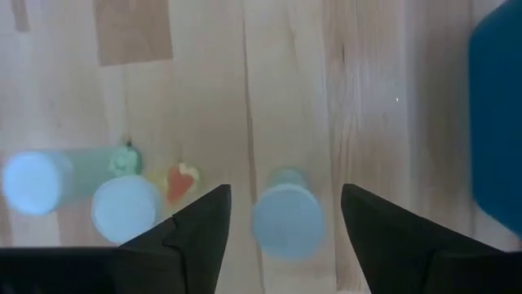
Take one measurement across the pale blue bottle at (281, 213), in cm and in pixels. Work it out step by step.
Physical span ≈ 2.5 cm
Edge pixels: (253, 213), (323, 213)
Span in pixels = 323 − 253 = 70 px
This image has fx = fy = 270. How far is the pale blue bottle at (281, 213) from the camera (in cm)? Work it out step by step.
Depth = focal length × physical span ÷ span in pixels = 270 × 2.5 ÷ 70 = 9.6 cm
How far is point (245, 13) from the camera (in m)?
0.150
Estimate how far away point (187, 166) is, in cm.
15.9
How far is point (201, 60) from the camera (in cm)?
15.4
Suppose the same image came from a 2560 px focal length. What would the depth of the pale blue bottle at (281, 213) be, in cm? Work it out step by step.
Depth = focal length × physical span ÷ span in pixels = 2560 × 2.5 ÷ 70 = 91.4 cm
